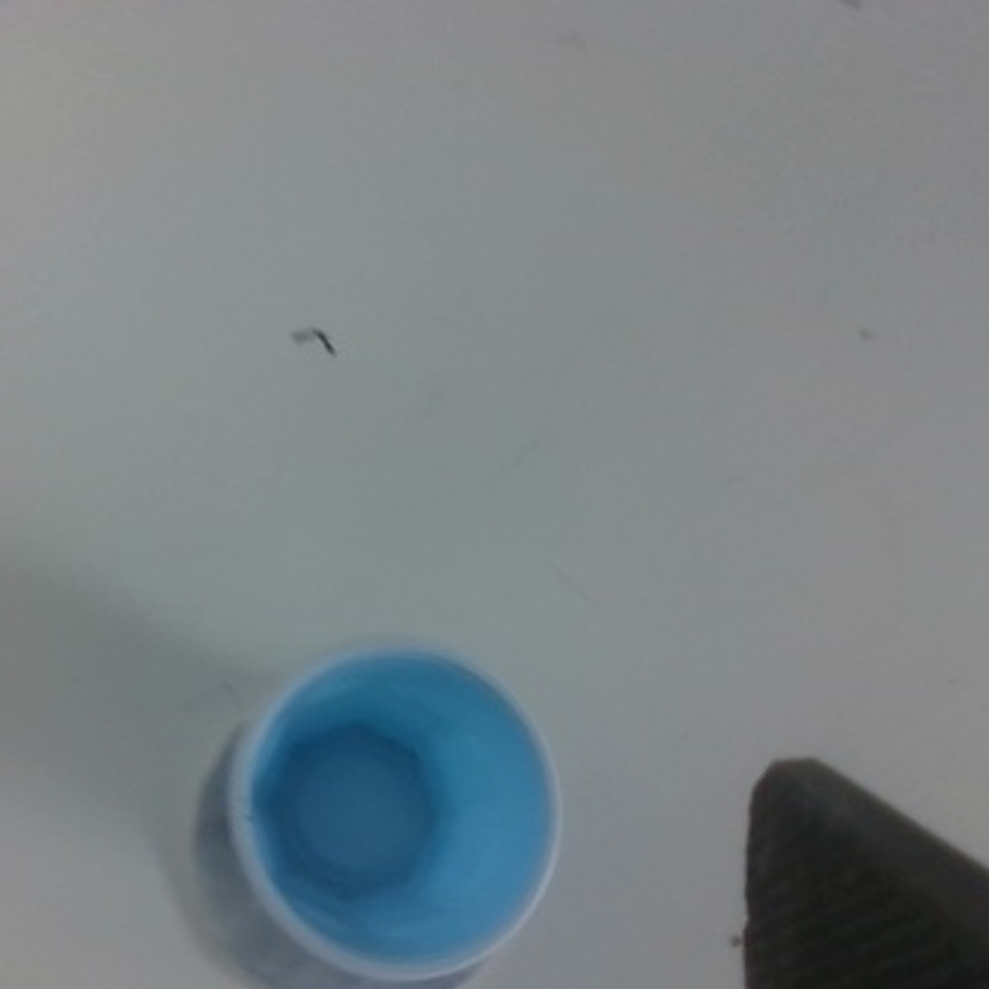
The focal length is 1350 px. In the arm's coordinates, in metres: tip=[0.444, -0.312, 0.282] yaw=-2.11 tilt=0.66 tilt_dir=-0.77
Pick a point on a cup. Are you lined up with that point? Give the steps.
Cup: at (400, 811)
Where the gripper would land if it went straight down: (174, 911)
Offset right in the image ≈ 0.062 m
Offset up in the image ≈ 0.025 m
Image right, in the arm's axes = (cos(yaw), sin(yaw)) = (cos(-2.11), sin(-2.11)) = (-0.513, -0.858)
Image up, in the arm's axes = (-sin(yaw), cos(yaw)) = (0.858, -0.513)
Move = offset right × image right + offset up × image up = 0.062 × (-0.513, -0.858) + 0.025 × (0.858, -0.513) = (-0.010, -0.066) m
Target = tip + move = (0.444, -0.312) + (-0.010, -0.066) = (0.434, -0.378) m
Distance to move = √((-0.010)² + (-0.066)²) = 0.067 m
Lined up (within 0.02 m)? 0.067 ≥ 0.02, so no
